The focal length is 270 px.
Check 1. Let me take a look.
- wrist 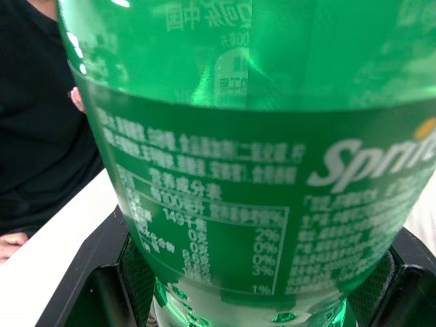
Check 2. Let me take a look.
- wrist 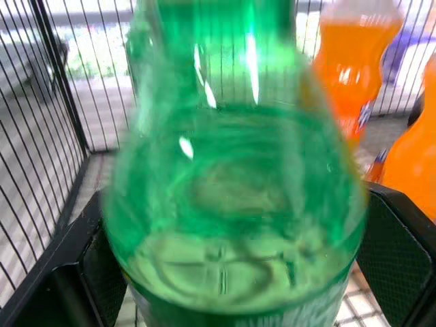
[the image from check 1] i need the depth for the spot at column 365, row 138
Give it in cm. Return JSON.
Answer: {"estimate_cm": 4.1}
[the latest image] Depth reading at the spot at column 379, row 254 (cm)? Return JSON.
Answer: {"estimate_cm": 7.3}
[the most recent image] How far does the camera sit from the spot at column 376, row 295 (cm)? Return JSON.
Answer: {"estimate_cm": 7.3}
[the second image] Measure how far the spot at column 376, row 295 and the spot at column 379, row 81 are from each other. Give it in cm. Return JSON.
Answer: {"estimate_cm": 18.1}
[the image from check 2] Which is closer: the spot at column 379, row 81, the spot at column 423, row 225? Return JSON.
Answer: {"estimate": "spot at column 423, row 225"}
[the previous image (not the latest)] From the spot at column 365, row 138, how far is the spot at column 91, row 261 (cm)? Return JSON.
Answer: {"estimate_cm": 6.0}
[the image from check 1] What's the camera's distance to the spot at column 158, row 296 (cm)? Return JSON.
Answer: {"estimate_cm": 7.6}
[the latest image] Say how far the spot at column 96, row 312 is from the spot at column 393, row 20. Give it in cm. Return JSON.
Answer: {"estimate_cm": 22.7}
